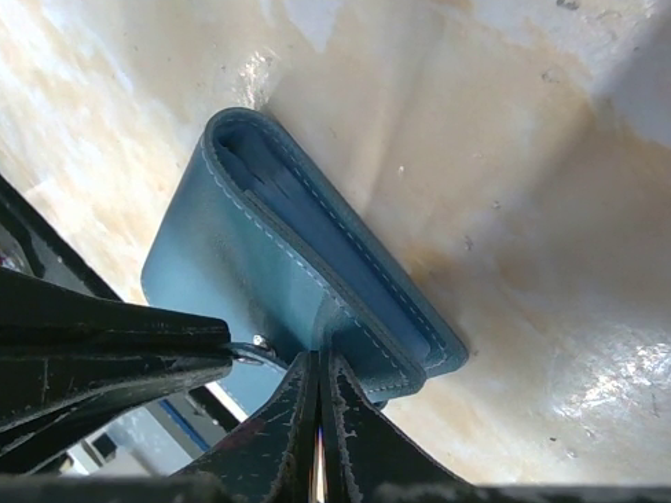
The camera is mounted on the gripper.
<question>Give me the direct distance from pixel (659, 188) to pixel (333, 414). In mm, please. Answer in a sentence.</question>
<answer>The distance is about 60 millimetres.</answer>
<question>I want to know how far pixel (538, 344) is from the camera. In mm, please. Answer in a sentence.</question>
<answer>I'd say 114 millimetres.</answer>
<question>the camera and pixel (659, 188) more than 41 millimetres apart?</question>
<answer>Yes</answer>
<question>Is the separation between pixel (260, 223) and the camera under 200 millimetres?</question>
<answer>Yes</answer>
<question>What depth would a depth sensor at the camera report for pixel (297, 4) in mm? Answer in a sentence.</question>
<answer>The depth is 108 millimetres.</answer>
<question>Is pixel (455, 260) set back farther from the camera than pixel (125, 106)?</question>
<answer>No</answer>
